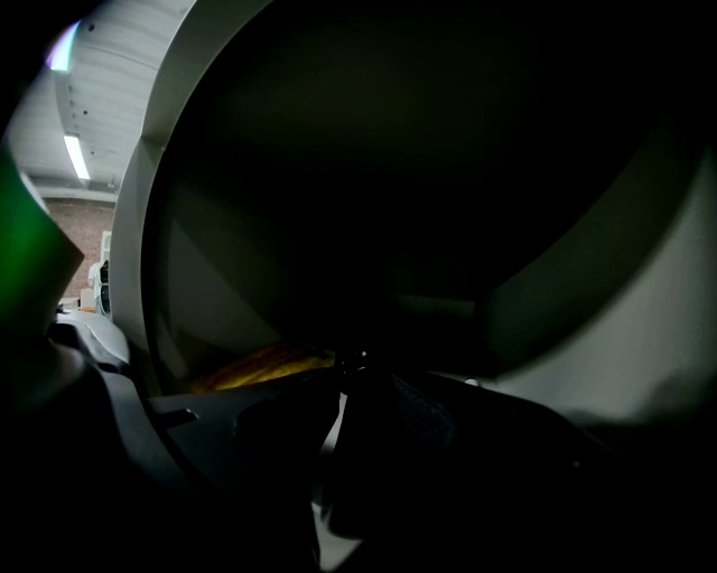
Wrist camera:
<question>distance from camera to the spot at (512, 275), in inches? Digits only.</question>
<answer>6.6</answer>
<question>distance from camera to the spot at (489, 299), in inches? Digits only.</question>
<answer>9.6</answer>
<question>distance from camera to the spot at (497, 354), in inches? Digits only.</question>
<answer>6.8</answer>
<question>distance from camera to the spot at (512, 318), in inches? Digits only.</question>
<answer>6.0</answer>
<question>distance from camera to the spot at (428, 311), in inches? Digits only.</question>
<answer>14.2</answer>
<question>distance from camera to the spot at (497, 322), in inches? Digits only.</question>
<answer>7.6</answer>
